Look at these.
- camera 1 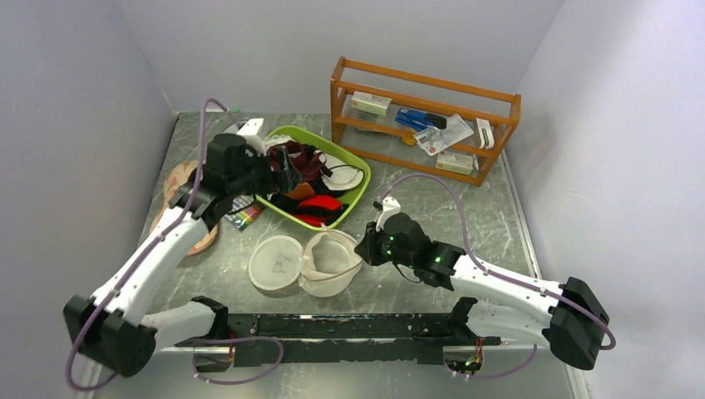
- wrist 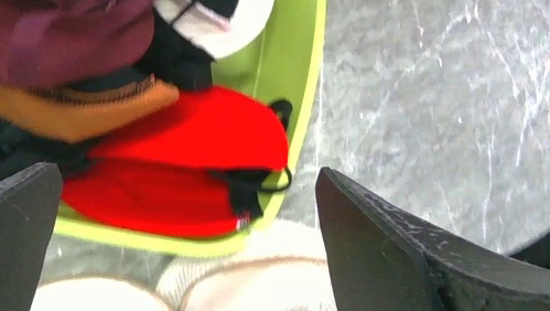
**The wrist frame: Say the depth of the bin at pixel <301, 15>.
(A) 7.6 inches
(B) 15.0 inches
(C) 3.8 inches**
B

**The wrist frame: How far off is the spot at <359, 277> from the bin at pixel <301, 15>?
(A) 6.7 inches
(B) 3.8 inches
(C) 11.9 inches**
C

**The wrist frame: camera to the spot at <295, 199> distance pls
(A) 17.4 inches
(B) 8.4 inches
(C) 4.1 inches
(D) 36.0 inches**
A

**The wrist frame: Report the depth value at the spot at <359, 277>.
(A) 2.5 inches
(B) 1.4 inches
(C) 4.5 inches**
C

